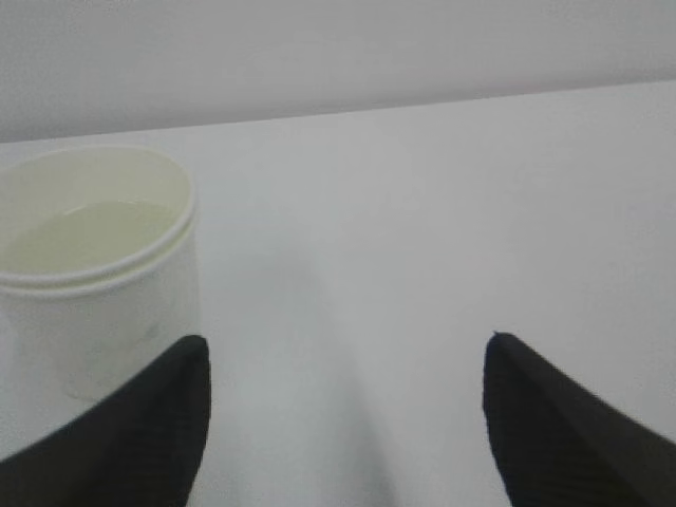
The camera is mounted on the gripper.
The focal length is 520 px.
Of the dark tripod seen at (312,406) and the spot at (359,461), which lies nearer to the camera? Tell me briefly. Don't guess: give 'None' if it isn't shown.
None
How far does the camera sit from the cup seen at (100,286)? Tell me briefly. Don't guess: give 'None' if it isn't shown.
It's about 147 mm away.
